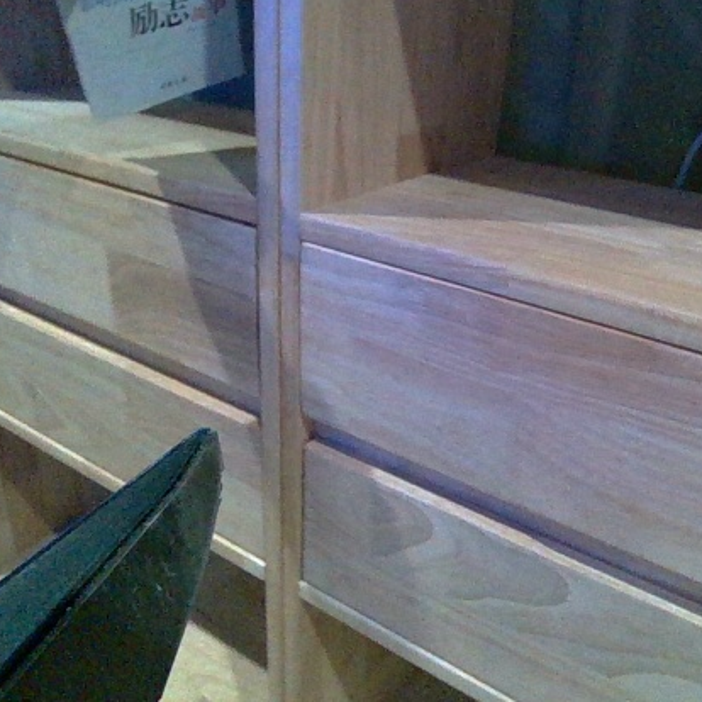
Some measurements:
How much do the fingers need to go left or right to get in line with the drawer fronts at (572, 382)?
right 6.8 centimetres

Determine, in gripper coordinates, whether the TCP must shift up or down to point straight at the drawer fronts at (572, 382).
down

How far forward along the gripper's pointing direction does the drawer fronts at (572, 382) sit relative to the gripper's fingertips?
22.9 centimetres

